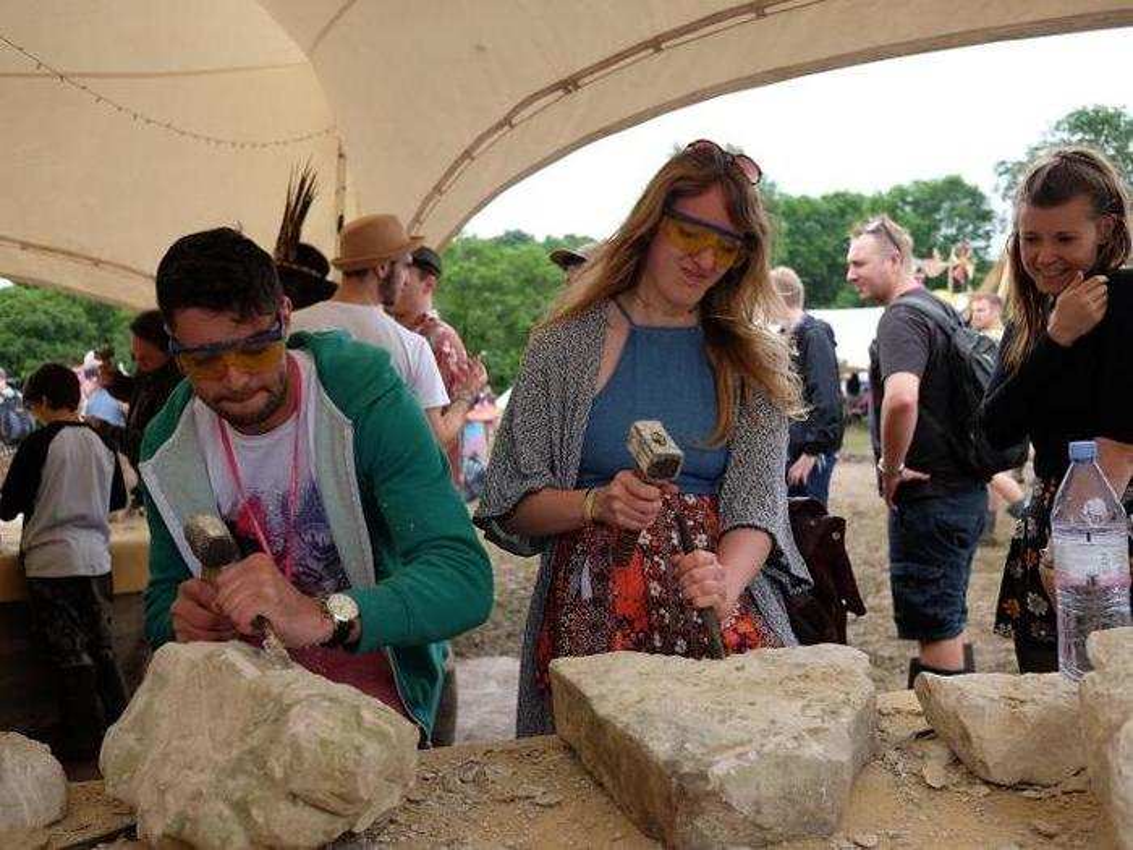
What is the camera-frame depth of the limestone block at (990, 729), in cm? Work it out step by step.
Edge pixels: (926, 720), (1082, 720)
Actual size across the line of sight ~ 21.3 cm
Size in pixels = 1082 - 926 = 156 px
Focal length ~ 1080 px
Depth = focal length * actual size / size in pixels = 1080 * 21.3 / 156 = 147.5 cm
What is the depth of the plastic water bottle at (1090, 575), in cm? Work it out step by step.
Edge pixels: (1073, 441), (1090, 670)
Actual size across the line of sight ~ 37.2 cm
Size in pixels = sqrt((1090 - 1073)**2 + (670 - 441)**2) = 230 px
Depth = focal length * actual size / size in pixels = 1080 * 37.2 / 230 = 174.7 cm
